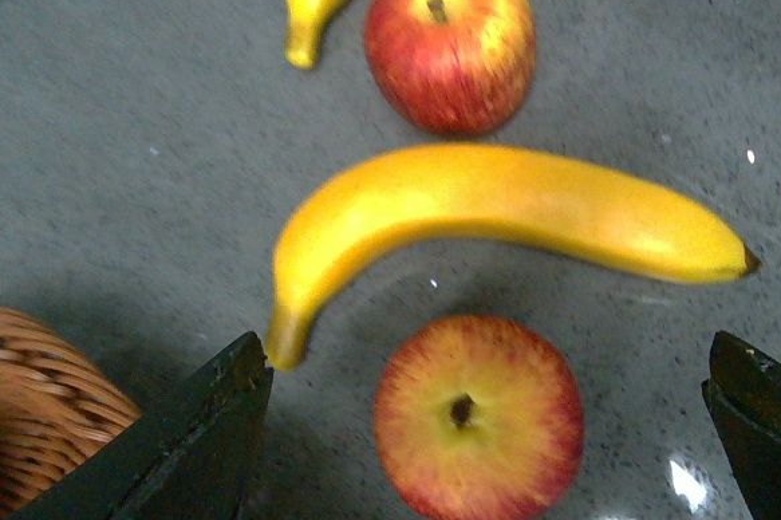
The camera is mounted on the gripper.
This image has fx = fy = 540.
to get to the wicker basket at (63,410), which way does the gripper go and how far on each axis
Use a full sentence. -> Using the gripper's own axes, the move from the fingertips to the wicker basket is 12.9 cm to the left, 7.0 cm down and 4.4 cm forward.
How much further along its pointing direction must the tool tip go to reach the level of the apple at (477,420)? Use a full sentence. -> For the fingertips to be even with the apple at (477,420), the arm must advance 2.9 cm.
how far left or right do the fingers have to go to be in line with the apple at (477,420)
Use a full sentence. -> The lateral move that lines the hand up with the apple at (477,420) is 0.6 cm to the right.
Compute the up-down displacement of the apple at (477,420) from the gripper's pointing axis in the gripper's own frame. Use a full sentence. -> In the gripper's frame, the apple at (477,420) sits relative to its pointing line, up or down, at 5.7 cm down.
